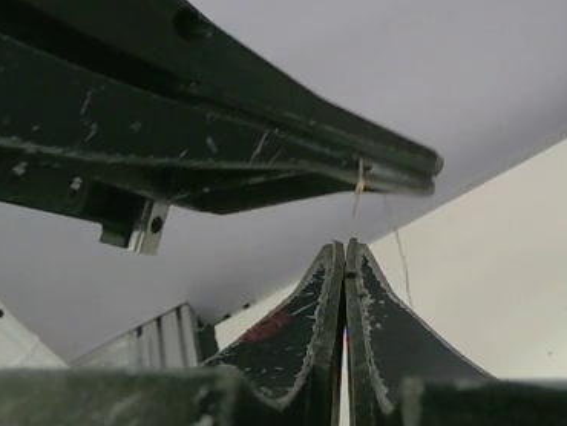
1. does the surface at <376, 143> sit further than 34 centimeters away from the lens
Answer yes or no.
No.
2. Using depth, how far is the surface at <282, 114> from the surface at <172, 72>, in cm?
Approx. 2.9 centimeters.
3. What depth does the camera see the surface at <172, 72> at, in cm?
Approx. 14.4 centimeters.
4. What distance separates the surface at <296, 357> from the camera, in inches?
Approx. 3.2 inches.
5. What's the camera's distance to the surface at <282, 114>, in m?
Approx. 0.154 meters.
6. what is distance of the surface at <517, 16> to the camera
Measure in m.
Approx. 0.773 meters.
